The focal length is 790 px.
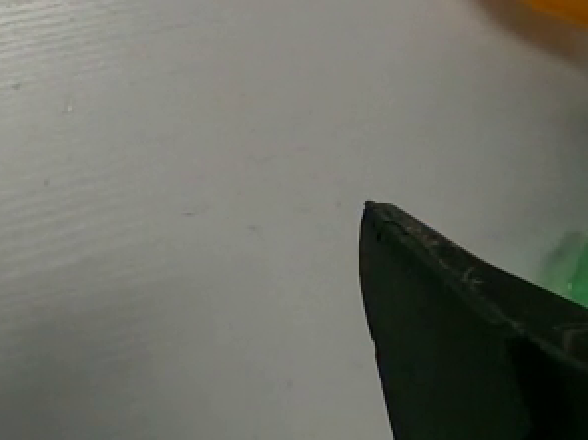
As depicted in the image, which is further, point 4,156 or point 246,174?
point 246,174

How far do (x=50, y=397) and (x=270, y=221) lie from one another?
0.335 feet

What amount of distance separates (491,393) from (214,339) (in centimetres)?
20.8

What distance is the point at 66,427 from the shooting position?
269mm

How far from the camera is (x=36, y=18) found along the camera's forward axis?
0.254 meters

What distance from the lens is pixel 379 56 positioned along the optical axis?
32.4 centimetres

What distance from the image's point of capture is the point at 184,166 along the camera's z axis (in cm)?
28.5

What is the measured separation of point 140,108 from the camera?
0.902 ft

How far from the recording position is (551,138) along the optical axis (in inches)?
14.61

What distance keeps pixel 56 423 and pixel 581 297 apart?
0.710ft

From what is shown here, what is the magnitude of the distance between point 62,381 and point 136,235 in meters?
0.056

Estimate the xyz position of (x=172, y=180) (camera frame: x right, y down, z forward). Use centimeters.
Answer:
(-4.4, -1.4, 28.3)

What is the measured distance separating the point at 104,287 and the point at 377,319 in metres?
0.153

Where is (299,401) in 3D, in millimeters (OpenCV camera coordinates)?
(1, 69, 314)

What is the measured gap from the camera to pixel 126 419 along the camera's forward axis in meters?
0.280

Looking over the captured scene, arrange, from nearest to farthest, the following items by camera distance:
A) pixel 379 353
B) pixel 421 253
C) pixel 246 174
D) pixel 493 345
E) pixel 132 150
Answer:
pixel 493 345 → pixel 421 253 → pixel 379 353 → pixel 132 150 → pixel 246 174

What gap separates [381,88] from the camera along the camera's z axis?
325mm

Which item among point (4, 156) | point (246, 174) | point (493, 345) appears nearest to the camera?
point (493, 345)

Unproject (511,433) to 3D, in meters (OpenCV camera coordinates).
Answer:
(0.022, 0.022, 0.090)

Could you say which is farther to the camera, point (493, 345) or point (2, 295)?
point (2, 295)

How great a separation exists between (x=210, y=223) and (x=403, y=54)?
11.0 cm

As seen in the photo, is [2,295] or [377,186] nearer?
[2,295]

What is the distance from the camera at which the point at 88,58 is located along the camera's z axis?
264 millimetres
